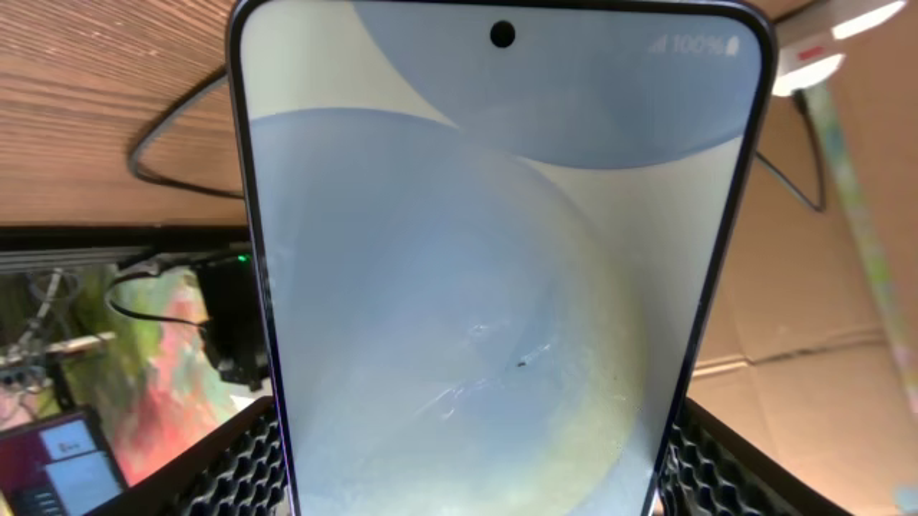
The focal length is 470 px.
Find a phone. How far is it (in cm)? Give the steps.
Location: (495, 145)
Opposite edges: (256, 258), (722, 258)
Size in pixels = 722 - 256 = 466 px
Physical size ~ 7.5 cm
Depth = focal length * physical size / size in pixels = 470 * 7.5 / 466 = 7.6 cm
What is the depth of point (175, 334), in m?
1.25
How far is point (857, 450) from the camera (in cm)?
80.2
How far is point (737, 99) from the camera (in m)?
0.06
